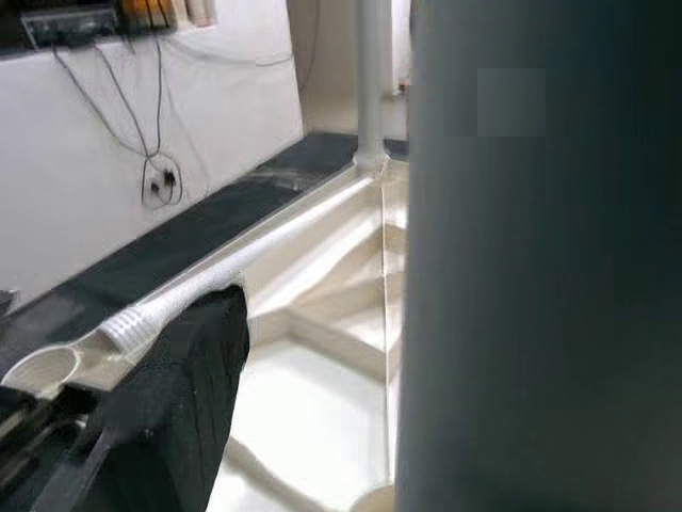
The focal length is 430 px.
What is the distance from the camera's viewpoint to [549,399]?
0.044 meters

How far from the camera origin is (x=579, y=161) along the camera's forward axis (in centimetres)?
3.9

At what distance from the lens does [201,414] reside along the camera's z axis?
0.232ft

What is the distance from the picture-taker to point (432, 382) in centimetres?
4.9

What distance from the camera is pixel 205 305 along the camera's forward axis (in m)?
0.088

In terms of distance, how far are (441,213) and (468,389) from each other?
0.019m

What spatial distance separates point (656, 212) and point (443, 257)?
0.019 metres

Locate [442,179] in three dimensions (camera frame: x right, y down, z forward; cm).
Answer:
(1.0, -0.7, 4.3)

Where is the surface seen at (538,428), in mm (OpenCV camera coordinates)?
(21, 18, 45)

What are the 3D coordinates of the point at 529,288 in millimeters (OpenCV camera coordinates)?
(18, 3, 41)

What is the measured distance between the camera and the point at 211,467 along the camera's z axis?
7.3 centimetres

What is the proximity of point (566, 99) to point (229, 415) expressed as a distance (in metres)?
0.076

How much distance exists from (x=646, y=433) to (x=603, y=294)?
0.050 ft

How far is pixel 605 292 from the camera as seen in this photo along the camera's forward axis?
40 mm

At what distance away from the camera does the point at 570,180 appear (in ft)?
0.125

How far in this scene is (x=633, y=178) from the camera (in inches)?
1.52

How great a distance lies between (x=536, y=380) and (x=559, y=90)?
0.092 ft

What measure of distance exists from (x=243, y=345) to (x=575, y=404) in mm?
68
